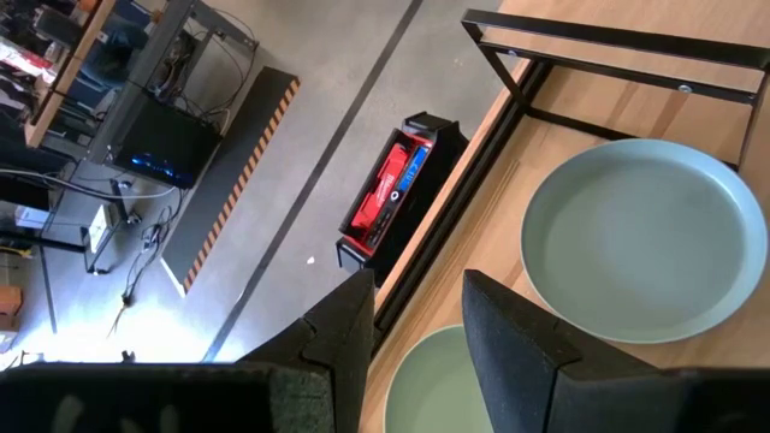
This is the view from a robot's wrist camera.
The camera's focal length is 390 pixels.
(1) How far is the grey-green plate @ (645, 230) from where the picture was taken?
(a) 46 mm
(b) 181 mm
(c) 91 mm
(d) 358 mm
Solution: d
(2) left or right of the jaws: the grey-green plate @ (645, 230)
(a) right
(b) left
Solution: a
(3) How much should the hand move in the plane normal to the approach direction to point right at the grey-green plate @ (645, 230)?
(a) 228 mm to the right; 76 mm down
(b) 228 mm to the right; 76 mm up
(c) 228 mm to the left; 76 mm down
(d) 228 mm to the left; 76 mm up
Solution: a
